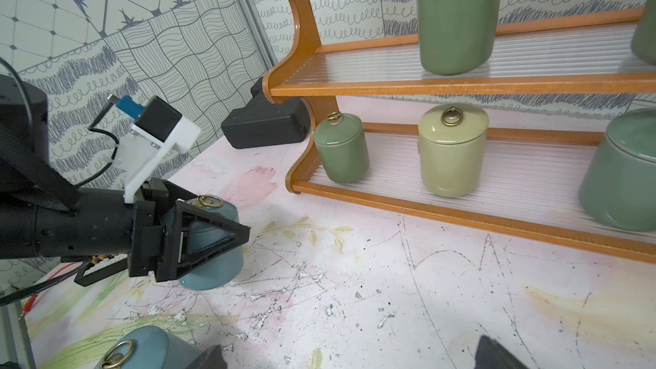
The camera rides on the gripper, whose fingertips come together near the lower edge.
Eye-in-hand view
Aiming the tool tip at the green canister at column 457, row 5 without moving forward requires 9.3 cm right and 13.4 cm up.
